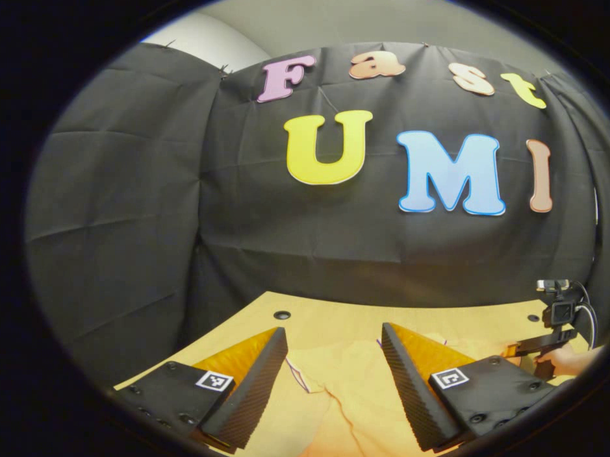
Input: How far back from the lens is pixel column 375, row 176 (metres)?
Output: 0.665
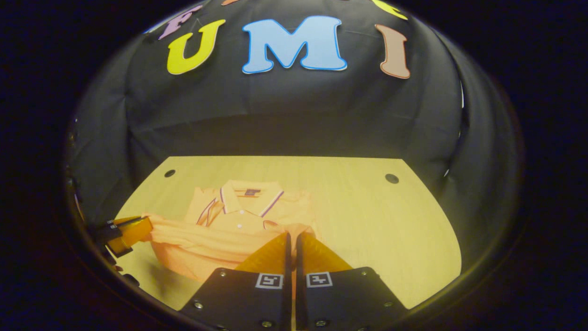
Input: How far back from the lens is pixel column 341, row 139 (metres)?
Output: 0.522
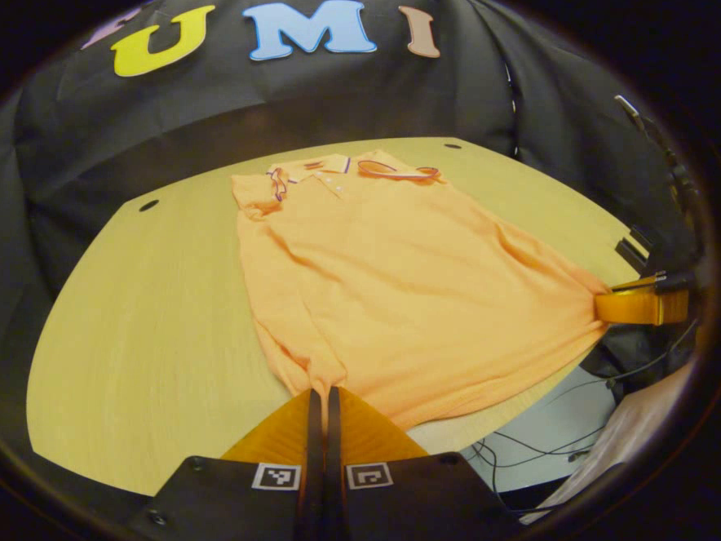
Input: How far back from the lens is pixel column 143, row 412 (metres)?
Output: 0.128
